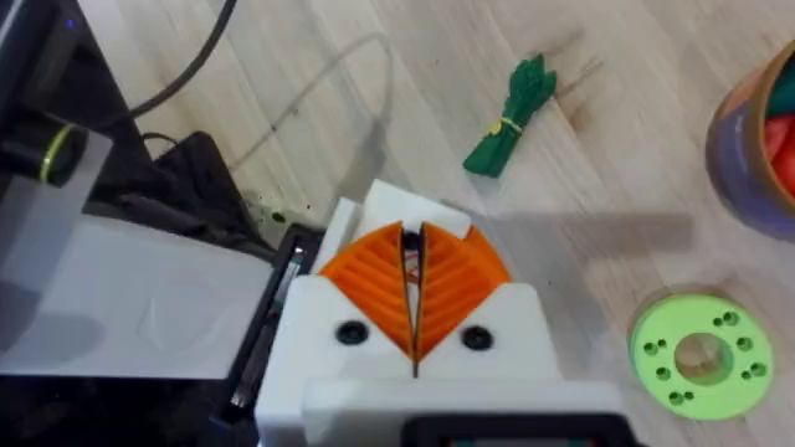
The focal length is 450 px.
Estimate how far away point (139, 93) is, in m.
0.466
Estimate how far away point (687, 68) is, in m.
0.345
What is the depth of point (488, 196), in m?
0.380
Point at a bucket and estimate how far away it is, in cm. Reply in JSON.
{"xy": [757, 137], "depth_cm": 25.2}
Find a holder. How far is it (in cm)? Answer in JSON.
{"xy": [398, 203], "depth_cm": 20.5}
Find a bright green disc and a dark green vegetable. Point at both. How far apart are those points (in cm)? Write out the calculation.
Bright green disc: at (696, 354), depth ~ 34.0 cm
Dark green vegetable: at (511, 118), depth ~ 35.4 cm
Difference in the image plane ~ 22.5 cm
Depth difference = 35.4 - 34.0 = 1.4 cm
Distance = sqrt(difference in the image plane**2 + depth difference**2) = sqrt(22.5**2 + 1.4**2) = 22.5 cm
